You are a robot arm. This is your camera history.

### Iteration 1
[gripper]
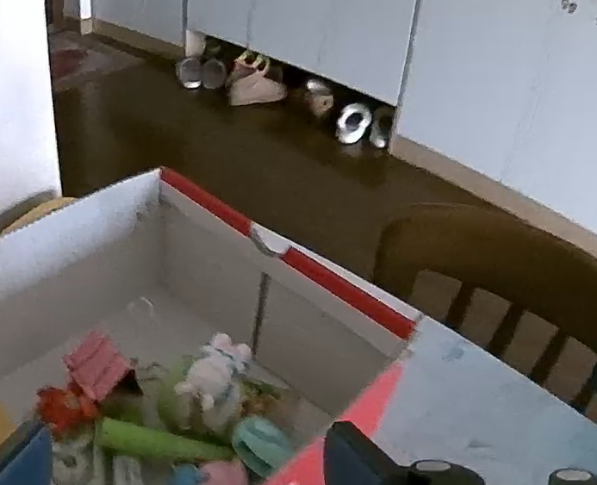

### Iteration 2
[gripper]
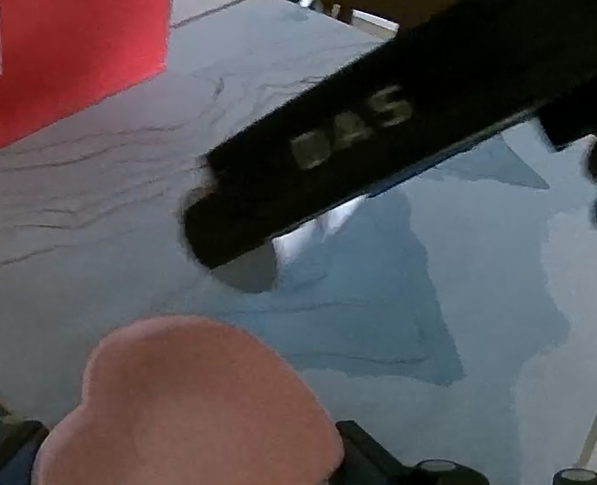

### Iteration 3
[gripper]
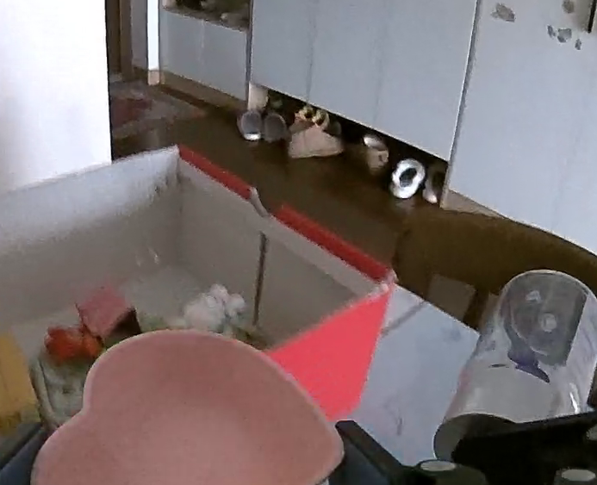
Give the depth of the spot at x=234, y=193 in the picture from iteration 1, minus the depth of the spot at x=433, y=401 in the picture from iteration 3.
1.49m
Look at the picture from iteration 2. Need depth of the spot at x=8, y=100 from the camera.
0.24m
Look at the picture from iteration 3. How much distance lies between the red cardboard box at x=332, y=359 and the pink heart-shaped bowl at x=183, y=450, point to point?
0.21m
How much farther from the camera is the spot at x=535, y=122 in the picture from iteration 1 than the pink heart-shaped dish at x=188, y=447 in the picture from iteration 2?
1.67m
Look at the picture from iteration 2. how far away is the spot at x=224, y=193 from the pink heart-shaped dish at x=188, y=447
0.06m
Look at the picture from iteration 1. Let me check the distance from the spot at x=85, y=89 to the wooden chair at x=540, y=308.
2.17m
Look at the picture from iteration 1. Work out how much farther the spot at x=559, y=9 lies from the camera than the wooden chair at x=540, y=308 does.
1.04m
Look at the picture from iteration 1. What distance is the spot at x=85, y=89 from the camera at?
2.36m
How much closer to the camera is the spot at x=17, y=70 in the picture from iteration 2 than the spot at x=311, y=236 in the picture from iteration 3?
0.15m
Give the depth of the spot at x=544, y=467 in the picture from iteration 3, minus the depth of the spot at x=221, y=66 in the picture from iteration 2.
-0.19m
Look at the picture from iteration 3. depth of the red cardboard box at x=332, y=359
0.34m
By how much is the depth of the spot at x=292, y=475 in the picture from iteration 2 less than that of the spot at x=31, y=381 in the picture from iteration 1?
0.26m
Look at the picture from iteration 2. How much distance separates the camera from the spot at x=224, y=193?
0.11m
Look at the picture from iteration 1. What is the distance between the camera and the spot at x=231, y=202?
1.88m
